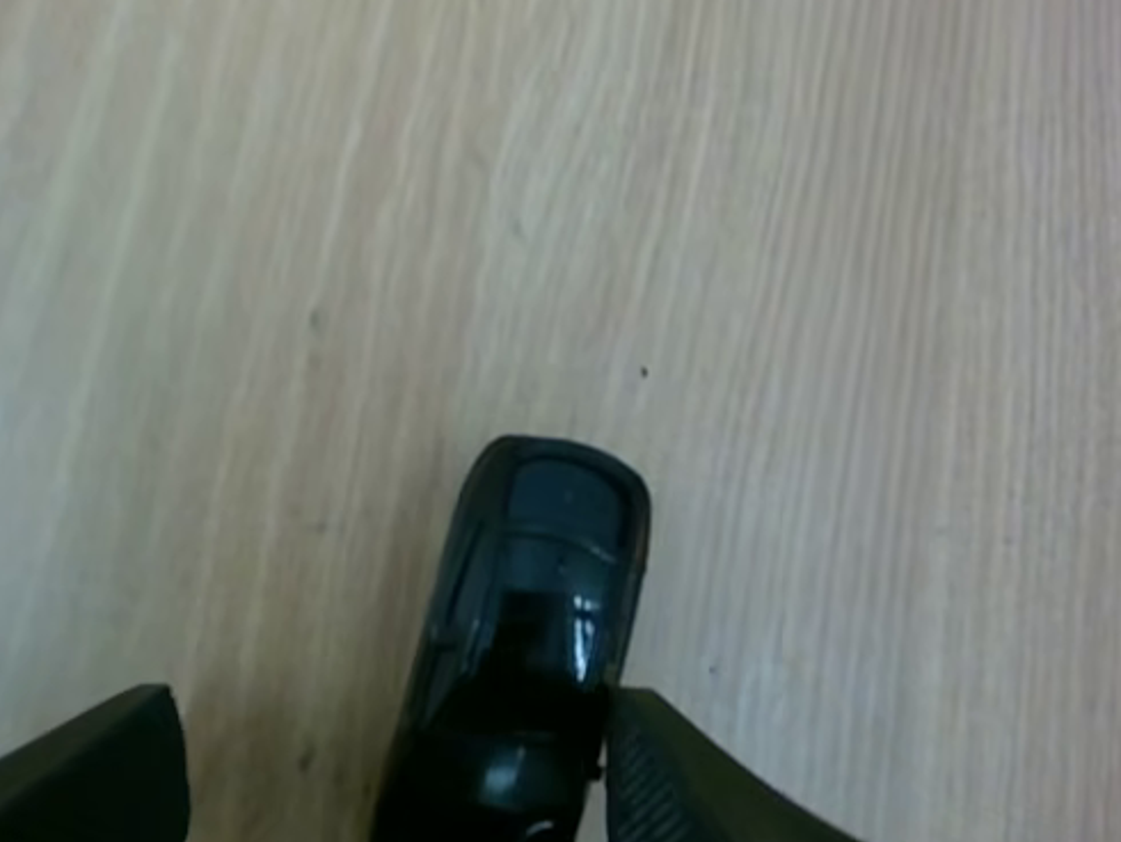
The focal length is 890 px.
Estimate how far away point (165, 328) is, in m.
0.133
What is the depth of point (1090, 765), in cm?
14.4
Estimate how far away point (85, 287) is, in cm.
13.2
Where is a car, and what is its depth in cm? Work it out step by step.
Position in the image: (518, 682)
Endpoints: (417, 659), (607, 710)
Span in pixels = √((607 - 417)² + (710 - 659)²) = 197 px
True span ≈ 2.6 cm
Depth = focal length × true span / span in pixels = 890 × 2.6 / 197 = 11.7 cm
